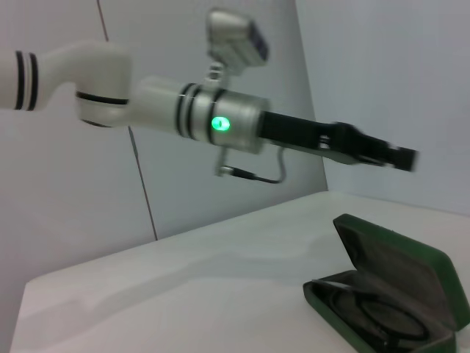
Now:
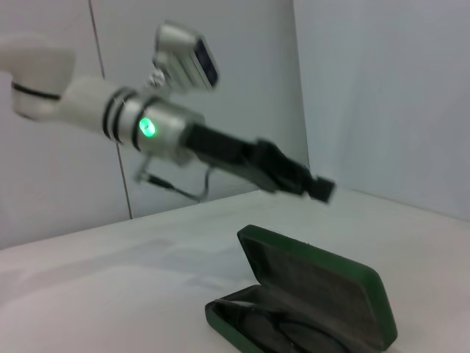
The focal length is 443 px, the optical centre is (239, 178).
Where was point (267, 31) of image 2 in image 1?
[276, 51]
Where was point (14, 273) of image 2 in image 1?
[51, 298]
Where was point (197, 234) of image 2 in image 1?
[223, 250]
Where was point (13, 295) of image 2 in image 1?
[53, 318]
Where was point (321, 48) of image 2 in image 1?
[329, 63]
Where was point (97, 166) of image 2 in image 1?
[122, 191]
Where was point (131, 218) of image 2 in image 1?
[157, 238]
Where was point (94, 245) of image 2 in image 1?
[124, 267]
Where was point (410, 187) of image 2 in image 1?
[428, 190]
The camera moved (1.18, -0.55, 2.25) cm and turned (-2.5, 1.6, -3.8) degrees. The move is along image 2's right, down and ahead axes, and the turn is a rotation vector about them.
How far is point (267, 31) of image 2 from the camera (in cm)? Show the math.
Same point in image 1: (276, 51)
Lens distortion: small
Without the rotation = (276, 51) rotated by (2.5, -1.6, 3.8) degrees = (273, 32)
Disparity in x = 273 - 267 = 6 px, too small to triangulate
Depth by eye ≈ 83.4 cm
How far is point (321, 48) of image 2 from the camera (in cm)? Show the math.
Same point in image 1: (329, 63)
Lens distortion: small
Without the rotation = (329, 63) rotated by (2.5, -1.6, 3.8) degrees = (325, 49)
Disparity in x = 325 - 321 = 4 px, too small to triangulate
Depth by eye ≈ 76.7 cm
